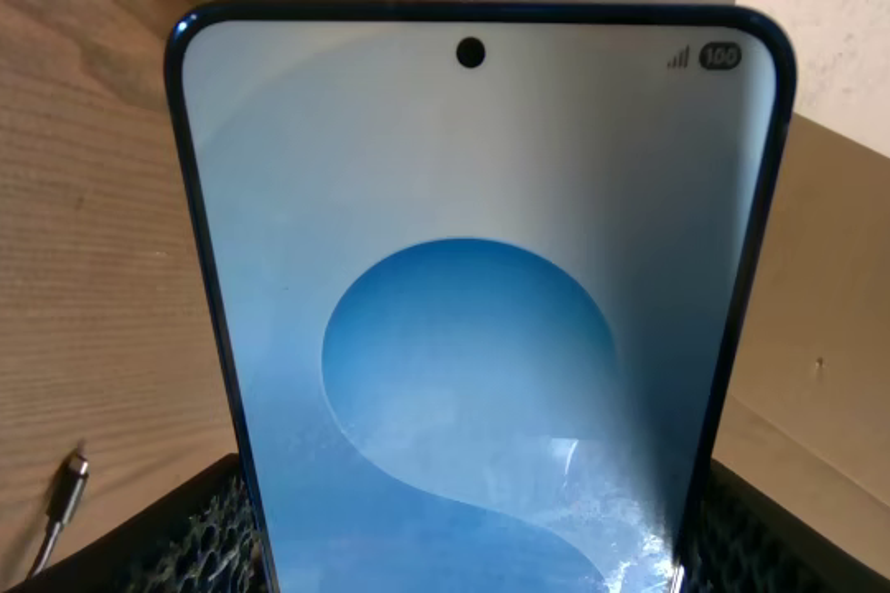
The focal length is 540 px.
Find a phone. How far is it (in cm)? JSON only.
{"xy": [482, 170], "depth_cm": 7.1}
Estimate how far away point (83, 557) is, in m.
0.059
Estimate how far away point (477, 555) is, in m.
0.095
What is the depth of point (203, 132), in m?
0.070
